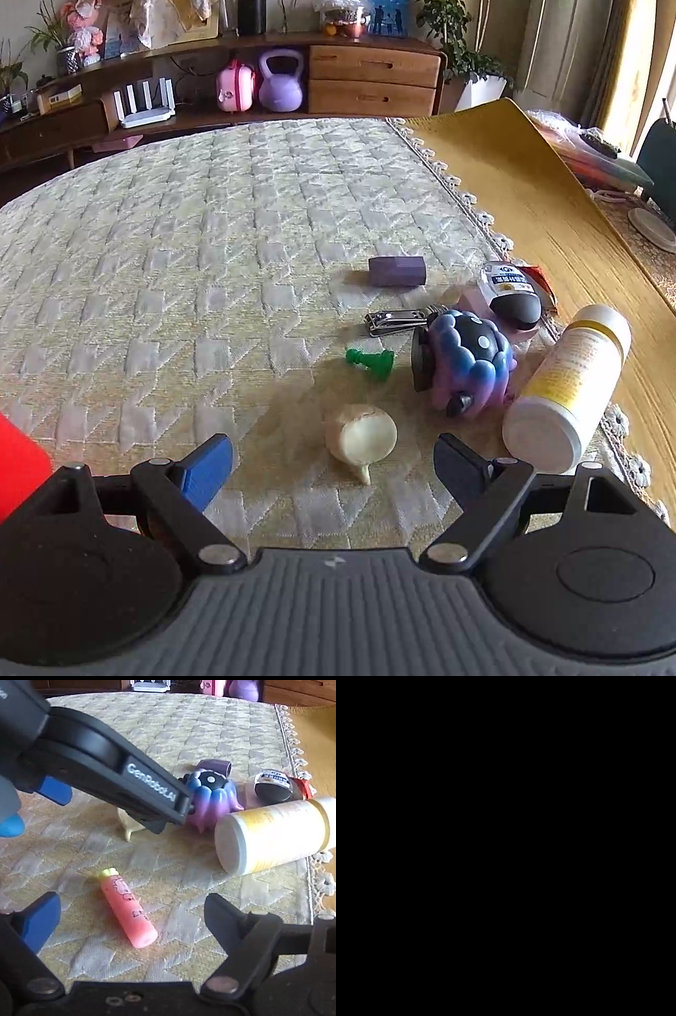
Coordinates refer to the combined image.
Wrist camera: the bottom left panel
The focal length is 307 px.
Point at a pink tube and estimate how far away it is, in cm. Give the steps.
Pixel: (130, 908)
Opposite edges: (114, 915), (138, 900)
Size in the image = sqrt((138 - 114)^2 + (915 - 900)^2) = 28 px
Actual size ≈ 1.8 cm
Distance = focal length * actual size / size in the image = 307 * 1.8 / 28 = 19.7 cm
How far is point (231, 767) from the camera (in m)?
0.34
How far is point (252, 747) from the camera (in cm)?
38.1
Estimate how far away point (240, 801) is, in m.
0.28
